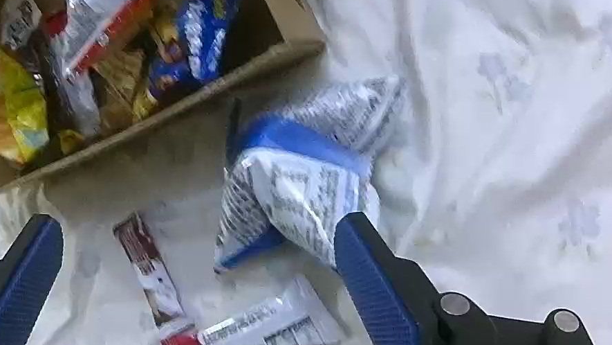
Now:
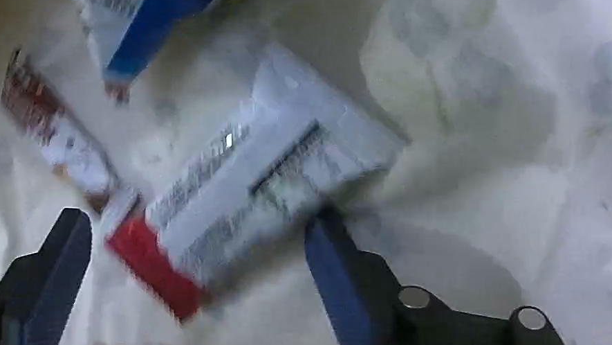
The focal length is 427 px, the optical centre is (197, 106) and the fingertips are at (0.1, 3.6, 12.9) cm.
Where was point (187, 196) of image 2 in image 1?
[228, 332]
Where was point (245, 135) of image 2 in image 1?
[272, 312]
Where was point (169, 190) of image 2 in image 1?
[219, 327]
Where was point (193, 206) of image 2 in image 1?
[230, 338]
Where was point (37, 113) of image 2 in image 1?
[143, 253]
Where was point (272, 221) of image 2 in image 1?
out of view
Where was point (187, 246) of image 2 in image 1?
out of view
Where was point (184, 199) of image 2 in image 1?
[225, 334]
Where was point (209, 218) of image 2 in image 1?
out of view
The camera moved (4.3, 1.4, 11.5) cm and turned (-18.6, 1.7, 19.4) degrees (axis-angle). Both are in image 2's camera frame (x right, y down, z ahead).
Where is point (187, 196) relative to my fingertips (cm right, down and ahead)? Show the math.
Match in image 1: (228, 332)
Lens distortion: too large to triangulate
Depth by eye: about 12.8 cm
Right of the camera = (x - centre x) * depth / focal length = (187 - 197) * 12.8 / 427 = -0.3 cm
Down from the camera = (y - centre y) * depth / focal length = (196 - 106) * 12.8 / 427 = 2.7 cm
From the fingertips = (right, down, depth) - fingertips = (-0.3, 2.7, 12.8) - (0.1, 3.6, 12.9) = (-0.4, -0.9, -0.1) cm
Would the fingertips close on that exact spot? yes
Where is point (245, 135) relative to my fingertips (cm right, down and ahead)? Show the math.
Match in image 1: (272, 312)
Lens distortion: too large to triangulate
Depth by eye: about 11.6 cm
Right of the camera = (x - centre x) * depth / focal length = (245 - 197) * 11.6 / 427 = 1.3 cm
Down from the camera = (y - centre y) * depth / focal length = (135 - 106) * 11.6 / 427 = 0.8 cm
From the fingertips = (right, down, depth) - fingertips = (1.3, 0.8, 11.6) - (0.1, 3.6, 12.9) = (1.2, -2.8, -1.3) cm
Would the fingertips close on that exact spot? no
